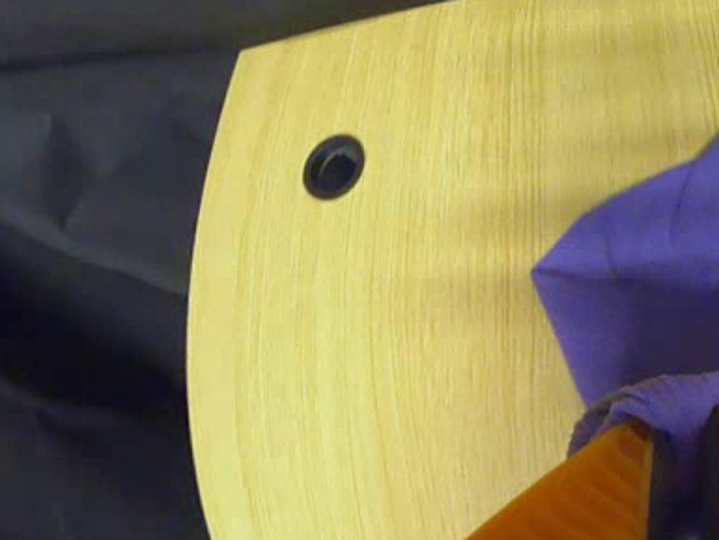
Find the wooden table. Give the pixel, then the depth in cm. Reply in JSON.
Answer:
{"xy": [381, 382], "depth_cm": 40.9}

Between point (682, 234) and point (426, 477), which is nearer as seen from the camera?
point (682, 234)

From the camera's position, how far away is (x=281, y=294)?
1.556ft

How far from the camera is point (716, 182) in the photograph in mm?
304

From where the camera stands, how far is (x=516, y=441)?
13.70 inches

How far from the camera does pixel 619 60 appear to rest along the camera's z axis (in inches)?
14.90

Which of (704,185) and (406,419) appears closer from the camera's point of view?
(704,185)

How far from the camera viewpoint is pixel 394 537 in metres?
0.380

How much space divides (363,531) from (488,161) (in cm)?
31.3

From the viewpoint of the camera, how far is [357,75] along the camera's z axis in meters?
0.494

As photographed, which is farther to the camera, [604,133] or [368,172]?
[368,172]

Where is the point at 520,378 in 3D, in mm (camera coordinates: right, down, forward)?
(95, 76, 357)

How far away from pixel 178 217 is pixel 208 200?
0.234 metres

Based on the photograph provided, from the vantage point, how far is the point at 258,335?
0.477 m

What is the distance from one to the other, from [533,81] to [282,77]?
0.246 metres

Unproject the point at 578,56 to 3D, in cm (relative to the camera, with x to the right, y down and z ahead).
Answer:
(15.3, -18.0, 39.6)

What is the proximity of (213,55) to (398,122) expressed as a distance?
0.217 metres

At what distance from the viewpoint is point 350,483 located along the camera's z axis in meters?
0.406
